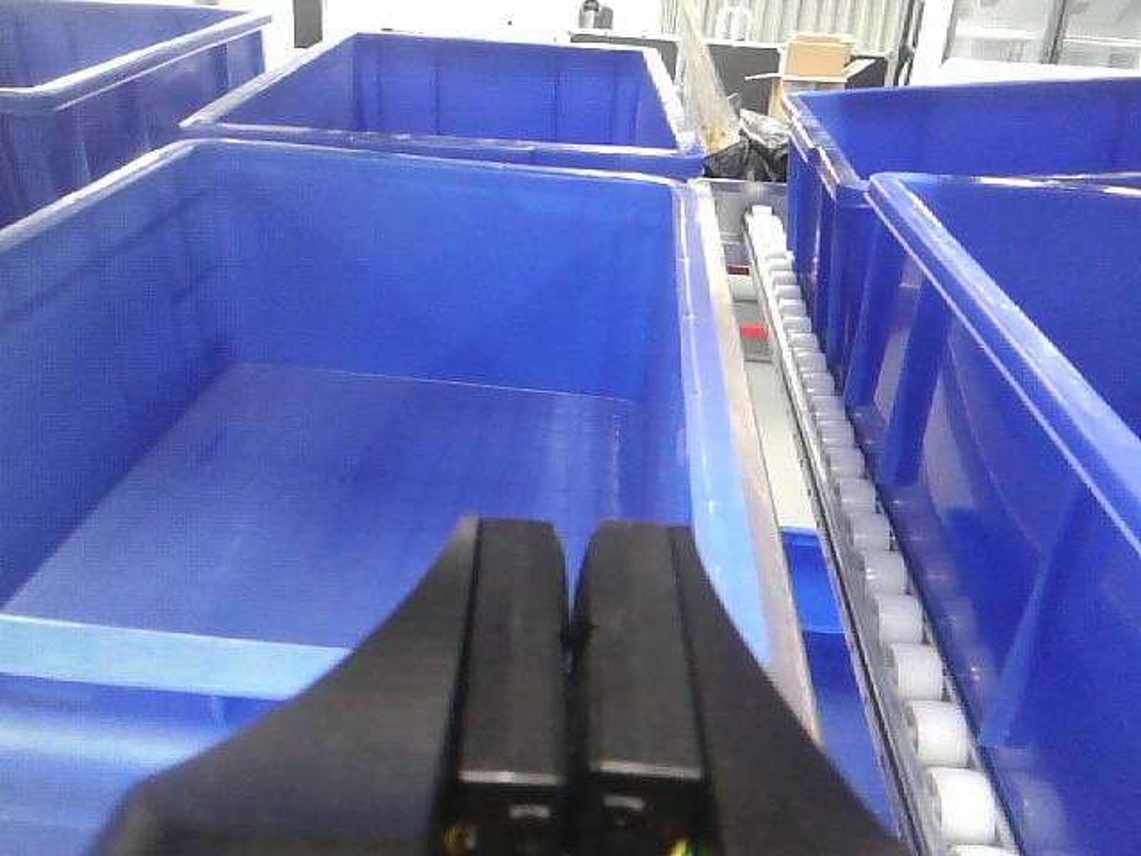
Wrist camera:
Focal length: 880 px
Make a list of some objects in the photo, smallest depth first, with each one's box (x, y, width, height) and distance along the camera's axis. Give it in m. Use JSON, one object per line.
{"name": "roller conveyor track", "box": [745, 207, 273, 649], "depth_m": 0.379}
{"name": "blue plastic bin", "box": [849, 175, 292, 681], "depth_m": 0.397}
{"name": "blue plastic bin", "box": [0, 141, 768, 715], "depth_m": 0.602}
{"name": "blue plastic bin", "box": [0, 0, 269, 226], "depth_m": 0.688}
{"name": "blue plastic bin", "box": [788, 78, 353, 302], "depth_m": 0.895}
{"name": "blue plastic bin", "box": [184, 34, 520, 144], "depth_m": 1.016}

